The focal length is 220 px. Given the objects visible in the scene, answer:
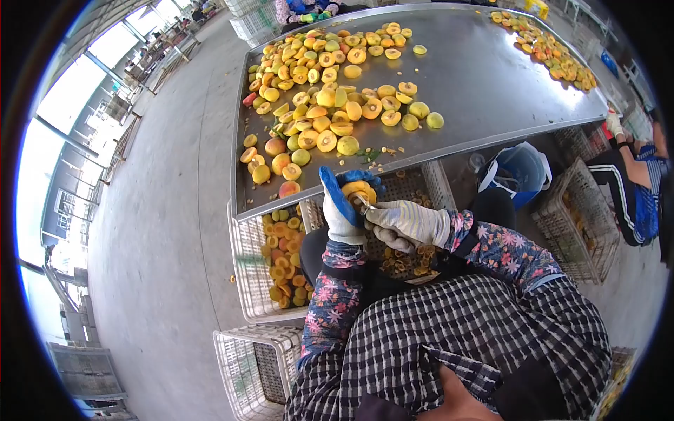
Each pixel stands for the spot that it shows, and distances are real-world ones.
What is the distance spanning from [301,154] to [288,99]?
1.169 ft

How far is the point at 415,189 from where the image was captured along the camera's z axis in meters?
0.983

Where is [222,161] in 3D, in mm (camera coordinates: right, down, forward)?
(-903, -389, 1363)

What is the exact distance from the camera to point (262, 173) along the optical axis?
648 mm

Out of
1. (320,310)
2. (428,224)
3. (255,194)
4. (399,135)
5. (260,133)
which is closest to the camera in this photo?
(428,224)

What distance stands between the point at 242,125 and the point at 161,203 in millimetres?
1667

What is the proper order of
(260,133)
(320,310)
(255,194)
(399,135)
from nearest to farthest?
(320,310)
(399,135)
(255,194)
(260,133)

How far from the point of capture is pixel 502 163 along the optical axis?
82.2cm

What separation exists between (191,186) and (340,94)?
60.44 inches

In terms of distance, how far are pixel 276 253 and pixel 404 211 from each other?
0.837 meters

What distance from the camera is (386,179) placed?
1.048m

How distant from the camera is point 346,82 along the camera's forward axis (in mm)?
761

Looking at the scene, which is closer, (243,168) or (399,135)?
(399,135)

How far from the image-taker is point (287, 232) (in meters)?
1.024

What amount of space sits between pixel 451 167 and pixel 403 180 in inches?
9.94

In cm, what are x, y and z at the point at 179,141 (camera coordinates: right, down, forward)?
(-189.0, -82.9, 180.7)

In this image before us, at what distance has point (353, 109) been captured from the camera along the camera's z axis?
1.970 feet

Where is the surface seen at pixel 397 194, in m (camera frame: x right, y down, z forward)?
(0.242, -0.096, 0.999)

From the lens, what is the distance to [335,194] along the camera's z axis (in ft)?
1.167

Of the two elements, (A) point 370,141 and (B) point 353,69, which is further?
(B) point 353,69

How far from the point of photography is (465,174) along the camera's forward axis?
860mm

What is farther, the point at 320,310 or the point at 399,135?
the point at 399,135

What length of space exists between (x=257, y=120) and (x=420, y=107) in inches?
25.63
